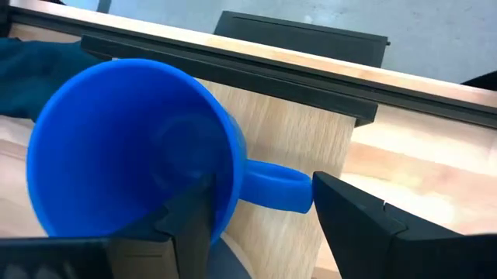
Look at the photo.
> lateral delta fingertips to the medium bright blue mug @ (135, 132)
left by 7.4 centimetres
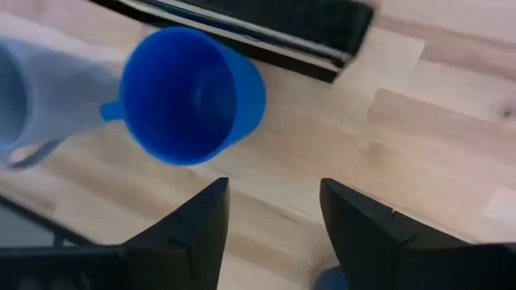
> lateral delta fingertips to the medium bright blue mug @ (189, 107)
left by 7.4 centimetres
